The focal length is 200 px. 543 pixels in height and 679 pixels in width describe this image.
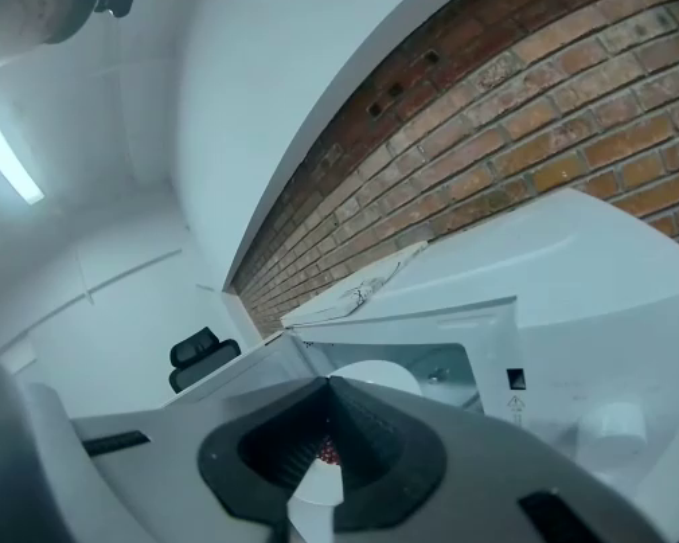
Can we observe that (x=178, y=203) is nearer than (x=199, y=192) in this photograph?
No

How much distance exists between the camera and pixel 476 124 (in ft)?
1.082

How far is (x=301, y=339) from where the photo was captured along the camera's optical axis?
0.331 metres

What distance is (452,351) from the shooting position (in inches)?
14.14

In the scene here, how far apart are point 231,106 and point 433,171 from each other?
79.6 centimetres

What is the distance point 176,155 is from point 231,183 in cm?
135.0

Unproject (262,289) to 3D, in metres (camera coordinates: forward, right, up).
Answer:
(1.531, -0.602, -0.141)

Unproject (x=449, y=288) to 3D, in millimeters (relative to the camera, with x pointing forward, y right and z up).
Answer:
(145, 85, -12)

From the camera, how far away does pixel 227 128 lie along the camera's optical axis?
2.309ft

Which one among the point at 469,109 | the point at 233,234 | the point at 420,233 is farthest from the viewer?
the point at 233,234

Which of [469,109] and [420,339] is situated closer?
[420,339]

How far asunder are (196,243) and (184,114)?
1567 mm

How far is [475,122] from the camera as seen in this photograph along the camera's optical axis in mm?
330

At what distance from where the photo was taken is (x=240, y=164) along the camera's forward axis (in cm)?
74.8

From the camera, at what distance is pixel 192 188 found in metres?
1.409

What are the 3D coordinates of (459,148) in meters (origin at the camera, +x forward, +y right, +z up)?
(0.377, 0.265, 0.273)

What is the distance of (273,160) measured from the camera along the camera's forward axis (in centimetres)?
59.7

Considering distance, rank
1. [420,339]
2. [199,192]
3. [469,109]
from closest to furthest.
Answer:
1. [420,339]
2. [469,109]
3. [199,192]

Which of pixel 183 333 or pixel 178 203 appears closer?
pixel 183 333

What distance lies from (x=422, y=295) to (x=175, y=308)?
264.5 centimetres

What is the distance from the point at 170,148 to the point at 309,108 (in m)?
2.226

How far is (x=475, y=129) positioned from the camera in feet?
1.105

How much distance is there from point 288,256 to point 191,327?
6.089ft
